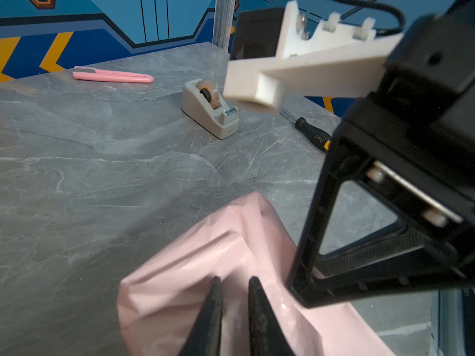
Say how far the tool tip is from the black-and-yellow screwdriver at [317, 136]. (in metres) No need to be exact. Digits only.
0.37

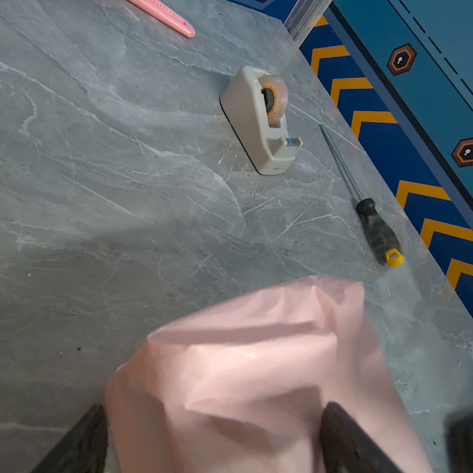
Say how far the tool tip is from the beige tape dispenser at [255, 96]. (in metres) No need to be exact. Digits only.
0.33

